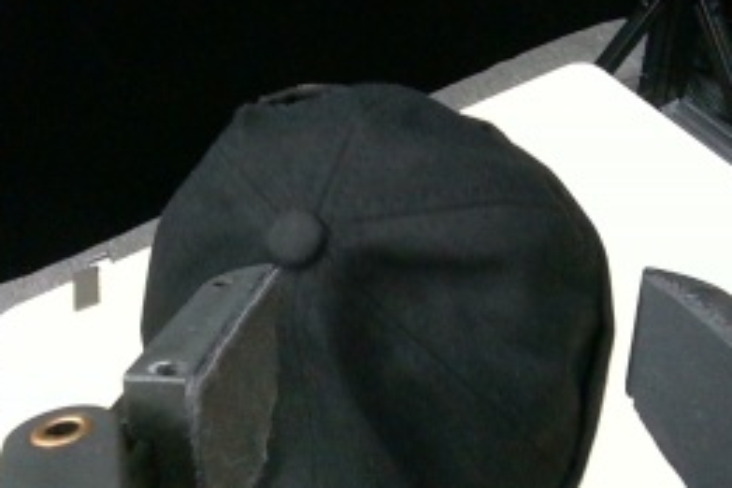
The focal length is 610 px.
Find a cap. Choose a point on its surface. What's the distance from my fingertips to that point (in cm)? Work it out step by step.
Where the fingertips would meet: at (442, 296), depth ≈ 11.2 cm
Cap: at (419, 346), depth ≈ 17.5 cm
Forward = object depth − fingertip depth = 17.5 − 11.2 = 6.3 cm
Right of the fingertips ≈ -0.2 cm
Down from the fingertips ≈ 1.8 cm
Distance = √(forward² + right² + down²) = √(6.3² + (-0.2)² + 1.8²) = 6.6 cm
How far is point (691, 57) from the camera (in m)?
1.469
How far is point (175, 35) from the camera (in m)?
1.052
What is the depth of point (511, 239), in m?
0.180
